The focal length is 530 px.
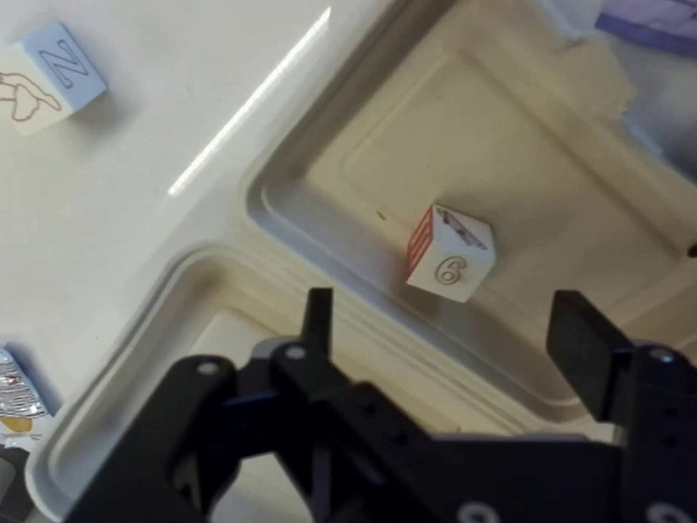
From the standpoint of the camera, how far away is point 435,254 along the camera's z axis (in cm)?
24.2

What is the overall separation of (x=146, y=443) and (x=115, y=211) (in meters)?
0.210

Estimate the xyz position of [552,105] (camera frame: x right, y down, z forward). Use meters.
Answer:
(0.085, -0.065, 0.224)

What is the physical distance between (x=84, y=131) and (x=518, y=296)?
23.3 cm

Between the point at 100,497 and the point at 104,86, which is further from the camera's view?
the point at 104,86

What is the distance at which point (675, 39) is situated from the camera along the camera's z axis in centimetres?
20.4

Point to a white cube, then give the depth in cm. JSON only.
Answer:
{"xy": [451, 253], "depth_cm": 24.0}

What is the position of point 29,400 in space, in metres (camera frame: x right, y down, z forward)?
(-0.218, 0.095, 0.362)

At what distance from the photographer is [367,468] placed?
8.3 centimetres

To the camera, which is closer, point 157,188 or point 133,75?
point 133,75

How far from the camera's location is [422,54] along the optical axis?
0.214m

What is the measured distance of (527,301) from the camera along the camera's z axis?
0.290 m

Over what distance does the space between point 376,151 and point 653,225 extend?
136 mm

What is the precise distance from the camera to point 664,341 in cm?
29.7

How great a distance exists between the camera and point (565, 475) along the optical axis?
0.088m

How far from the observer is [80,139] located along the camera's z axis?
0.250 metres

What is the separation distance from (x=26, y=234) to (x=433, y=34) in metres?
0.234

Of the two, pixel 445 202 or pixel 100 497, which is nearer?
pixel 100 497
